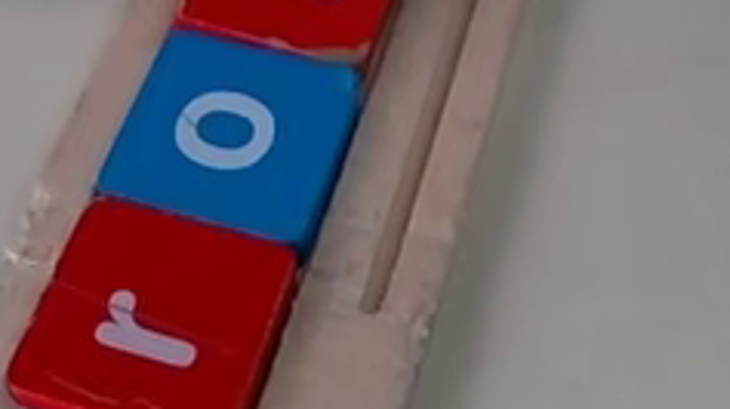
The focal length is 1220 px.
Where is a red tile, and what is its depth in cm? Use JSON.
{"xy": [146, 345], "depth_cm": 15.9}
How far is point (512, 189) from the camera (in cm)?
18.0
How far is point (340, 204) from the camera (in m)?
0.176
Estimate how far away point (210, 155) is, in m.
0.173
